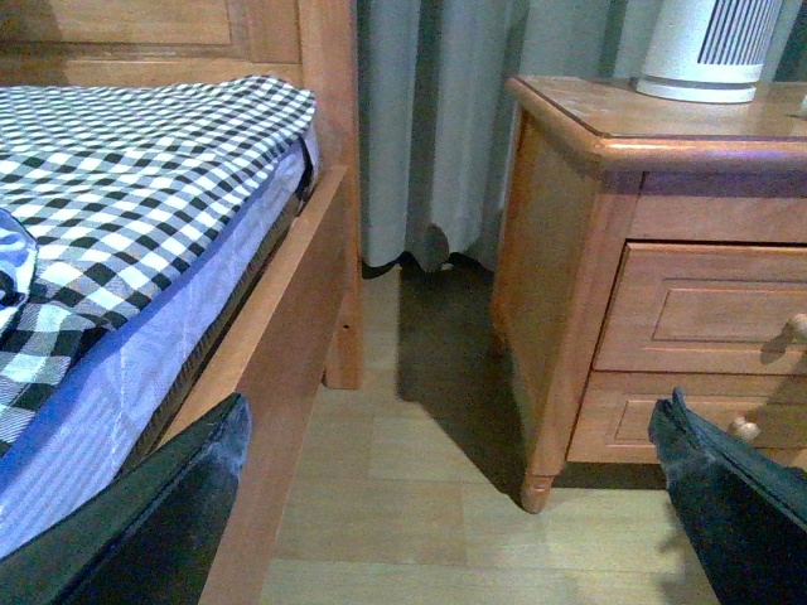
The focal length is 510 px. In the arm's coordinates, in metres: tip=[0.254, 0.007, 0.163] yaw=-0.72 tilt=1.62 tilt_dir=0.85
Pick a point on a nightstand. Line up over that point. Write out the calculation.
Nightstand: at (568, 238)
Where the gripper would land: (439, 497)
Gap right in the image ≈ 0.156 m
Gap up in the image ≈ 0.383 m
Image right, in the arm's axes = (cos(yaw), sin(yaw)) = (cos(-0.72), sin(-0.72)) = (0.752, -0.659)
Image up, in the arm's axes = (-sin(yaw), cos(yaw)) = (0.659, 0.752)
Move = gap right × image right + gap up × image up = 0.156 × (0.752, -0.659) + 0.383 × (0.659, 0.752) = (0.370, 0.185) m
Target = tip + move = (0.254, 0.007) + (0.370, 0.185) = (0.624, 0.192) m
Length of the move = √(0.370² + 0.185²) = 0.414 m
Lined up before the move (within 0.02 m)? 0.414 ≥ 0.02, so no
